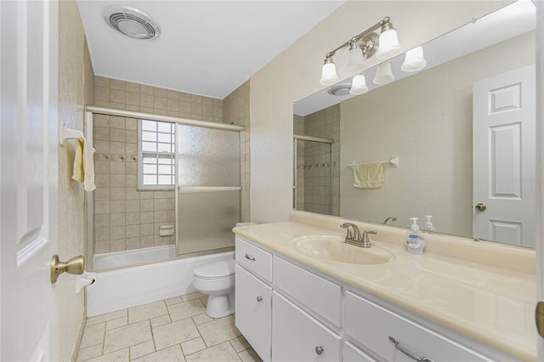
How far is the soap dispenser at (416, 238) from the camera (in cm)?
110.3
